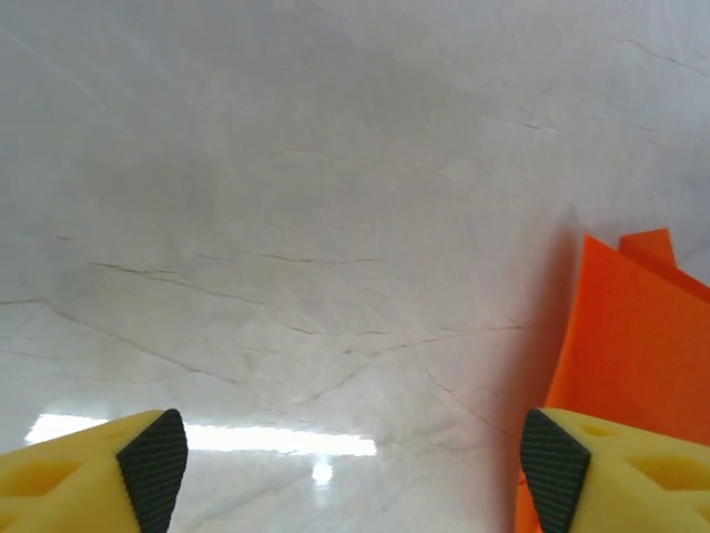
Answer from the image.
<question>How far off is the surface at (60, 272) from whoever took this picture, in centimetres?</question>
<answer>11.5 centimetres.</answer>
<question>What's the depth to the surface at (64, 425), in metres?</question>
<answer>0.122 metres.</answer>
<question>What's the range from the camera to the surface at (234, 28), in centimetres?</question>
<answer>12.2 centimetres.</answer>
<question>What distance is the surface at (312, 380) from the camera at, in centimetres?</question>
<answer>14.9 centimetres.</answer>
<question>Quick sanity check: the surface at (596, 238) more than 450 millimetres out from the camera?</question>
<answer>No.</answer>
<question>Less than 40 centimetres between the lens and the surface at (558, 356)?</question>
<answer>Yes.</answer>
